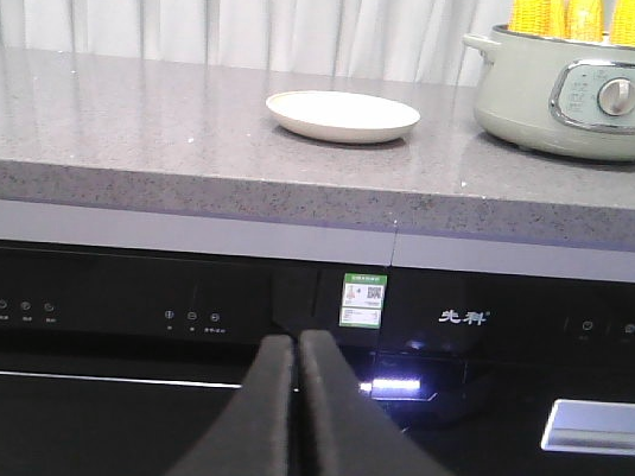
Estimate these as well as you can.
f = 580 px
[request] Compute the depth of the spot at 18,362 in camera coordinates. Report lengths in inches. A rough figure will do.
[reply] About 25 in.
[request] how far away is the spot at 44,426 from the camera in this shot
Report lengths in inches. A rough figure will do.
[reply] About 27 in.
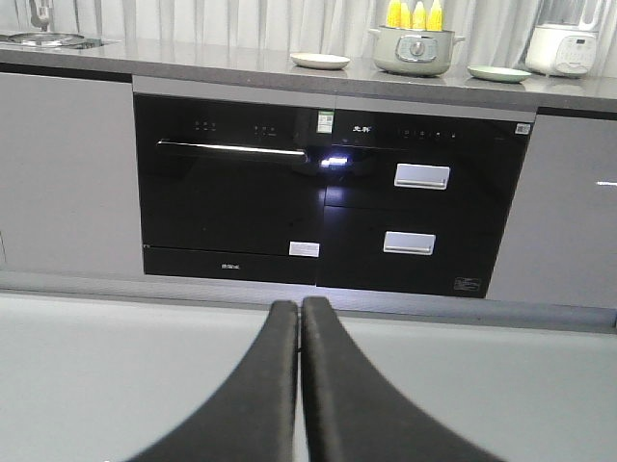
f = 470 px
[request] Compute the depth of the spot at 481,190 in camera coordinates. Report lengths in inches. A rough figure will do.
[reply] About 59 in.
[request] how far away is the spot at 152,16 from the camera in this shot
Report lengths in inches. A rough figure will do.
[reply] About 75 in.
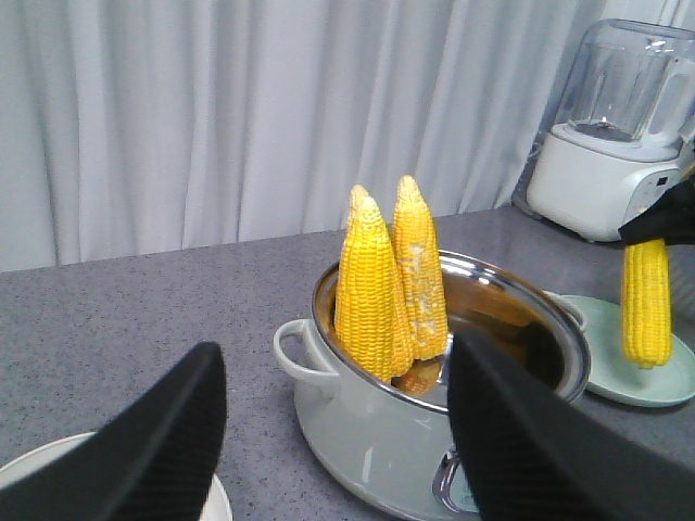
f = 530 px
[request] Compute the depth of the spot at 442,65 in camera coordinates. Report lengths in inches. A rough figure will do.
[reply] About 33 in.
[request] how far away is the spot at 500,287 from the camera in this shot
Report lengths in inches. A rough figure will do.
[reply] About 22 in.
